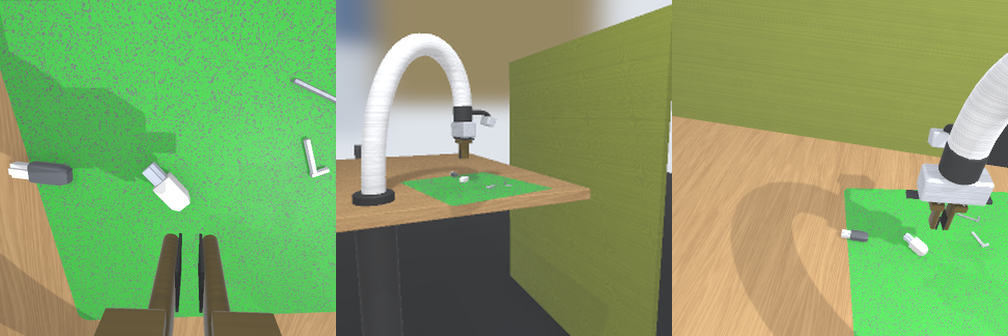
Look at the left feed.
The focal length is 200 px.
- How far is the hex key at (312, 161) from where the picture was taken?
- 14.8 centimeters
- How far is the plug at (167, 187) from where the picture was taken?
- 15.8 centimeters
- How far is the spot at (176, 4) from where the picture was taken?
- 13.3 centimeters
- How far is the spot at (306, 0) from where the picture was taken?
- 12.2 centimeters
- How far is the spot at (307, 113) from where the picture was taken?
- 14.2 centimeters
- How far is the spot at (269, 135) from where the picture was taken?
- 15.0 centimeters
